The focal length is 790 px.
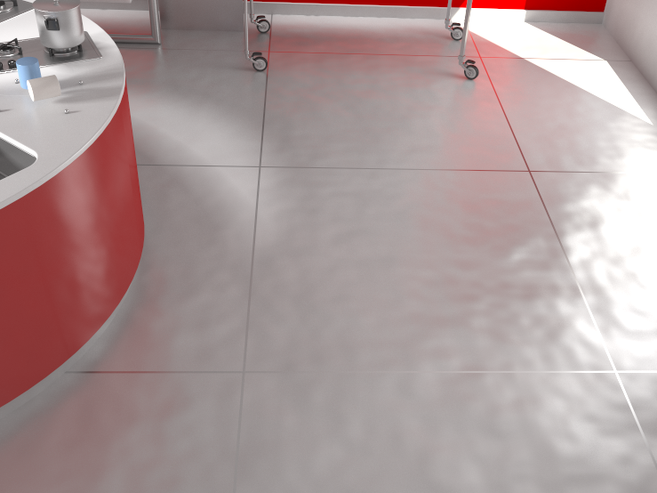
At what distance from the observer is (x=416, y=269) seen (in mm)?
3664

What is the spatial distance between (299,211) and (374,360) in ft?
3.52

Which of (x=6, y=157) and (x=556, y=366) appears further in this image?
(x=556, y=366)

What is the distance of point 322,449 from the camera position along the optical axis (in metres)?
2.85

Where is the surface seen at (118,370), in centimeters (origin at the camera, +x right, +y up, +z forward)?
(-82, -48, 311)

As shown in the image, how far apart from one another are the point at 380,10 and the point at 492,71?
1166 mm

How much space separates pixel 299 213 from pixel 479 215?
923 millimetres

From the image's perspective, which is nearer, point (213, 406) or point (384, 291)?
point (213, 406)

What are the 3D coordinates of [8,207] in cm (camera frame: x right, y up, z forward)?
(-100, 12, 250)

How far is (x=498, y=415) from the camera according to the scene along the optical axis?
9.85 feet

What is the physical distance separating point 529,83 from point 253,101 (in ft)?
6.12

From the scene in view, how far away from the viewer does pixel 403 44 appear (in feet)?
18.6

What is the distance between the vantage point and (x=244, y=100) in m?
4.91

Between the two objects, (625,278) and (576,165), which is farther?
(576,165)

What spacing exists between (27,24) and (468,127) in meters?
2.53

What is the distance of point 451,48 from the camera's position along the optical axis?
5.65m

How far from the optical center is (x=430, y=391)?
308 centimetres

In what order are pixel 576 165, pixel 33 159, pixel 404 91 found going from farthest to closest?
pixel 404 91
pixel 576 165
pixel 33 159

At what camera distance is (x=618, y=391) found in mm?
3114

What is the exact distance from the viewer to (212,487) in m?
2.72

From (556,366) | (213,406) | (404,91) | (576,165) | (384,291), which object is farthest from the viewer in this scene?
(404,91)

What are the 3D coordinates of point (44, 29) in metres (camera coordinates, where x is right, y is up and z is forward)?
(-1.16, 0.89, 3.22)

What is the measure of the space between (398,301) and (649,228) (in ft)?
4.78
